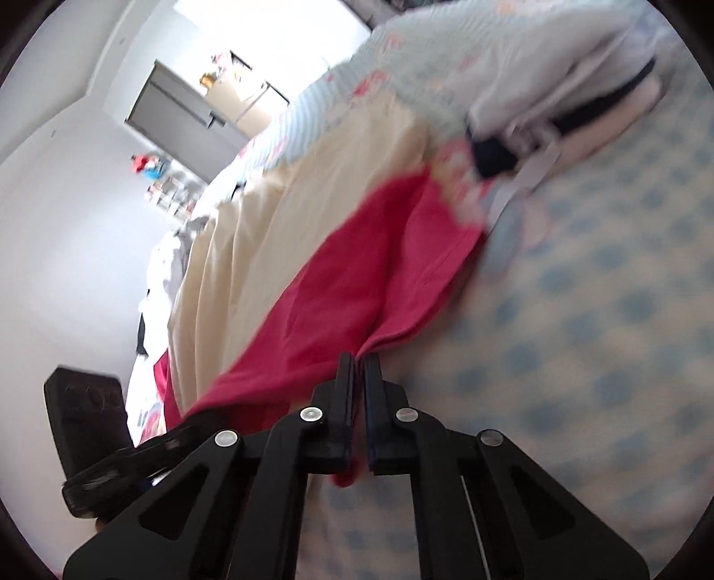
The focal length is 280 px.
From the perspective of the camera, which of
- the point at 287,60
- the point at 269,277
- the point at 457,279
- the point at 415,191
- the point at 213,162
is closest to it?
the point at 457,279

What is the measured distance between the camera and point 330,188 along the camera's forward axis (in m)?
0.338

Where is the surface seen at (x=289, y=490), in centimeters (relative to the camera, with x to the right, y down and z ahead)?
(-1.4, 4.3, 4.7)

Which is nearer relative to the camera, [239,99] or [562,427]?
[562,427]

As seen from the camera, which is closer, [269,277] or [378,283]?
[378,283]

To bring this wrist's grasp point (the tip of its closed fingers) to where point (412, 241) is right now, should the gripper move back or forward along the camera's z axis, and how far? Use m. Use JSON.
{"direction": "forward", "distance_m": 0.047}

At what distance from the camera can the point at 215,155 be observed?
2486 millimetres

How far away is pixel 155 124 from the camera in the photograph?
201.0 cm

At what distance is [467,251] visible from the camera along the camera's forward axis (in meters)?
0.149

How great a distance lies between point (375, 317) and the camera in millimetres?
160

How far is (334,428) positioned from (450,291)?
0.340ft

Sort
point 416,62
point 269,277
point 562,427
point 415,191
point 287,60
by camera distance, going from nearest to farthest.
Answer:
1. point 562,427
2. point 415,191
3. point 269,277
4. point 416,62
5. point 287,60

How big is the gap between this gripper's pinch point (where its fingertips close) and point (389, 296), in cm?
5.5

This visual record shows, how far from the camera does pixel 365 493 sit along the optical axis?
0.120 metres

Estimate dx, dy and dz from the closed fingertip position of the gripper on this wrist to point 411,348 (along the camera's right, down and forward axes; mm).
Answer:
(31, -5, 21)

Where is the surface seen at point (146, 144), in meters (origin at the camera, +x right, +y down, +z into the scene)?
(-2.414, -1.712, 2.127)

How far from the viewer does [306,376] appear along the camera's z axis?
13.3 cm

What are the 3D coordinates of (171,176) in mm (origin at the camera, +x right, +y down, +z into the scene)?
(-2044, -1290, 2350)

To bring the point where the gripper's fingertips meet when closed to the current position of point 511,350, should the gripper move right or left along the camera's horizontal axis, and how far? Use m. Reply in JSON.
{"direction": "right", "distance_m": 0.071}

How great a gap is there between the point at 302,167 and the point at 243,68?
6.227 ft

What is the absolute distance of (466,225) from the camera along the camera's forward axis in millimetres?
169

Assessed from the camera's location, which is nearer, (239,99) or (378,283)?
(378,283)

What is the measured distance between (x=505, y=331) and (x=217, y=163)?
3.309m

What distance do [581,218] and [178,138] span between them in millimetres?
3424

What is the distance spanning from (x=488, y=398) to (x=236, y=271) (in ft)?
1.202

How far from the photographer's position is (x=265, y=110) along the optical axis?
1.788 metres

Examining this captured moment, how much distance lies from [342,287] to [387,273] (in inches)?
1.27
